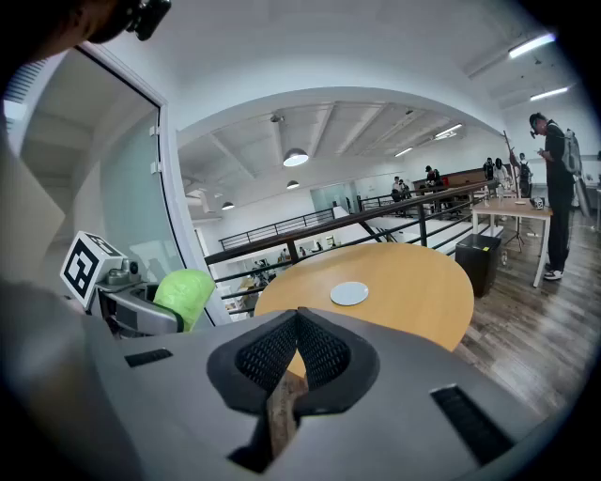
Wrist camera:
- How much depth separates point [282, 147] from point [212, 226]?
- approx. 1.28 meters
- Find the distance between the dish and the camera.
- approx. 0.53 meters
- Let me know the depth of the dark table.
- not found
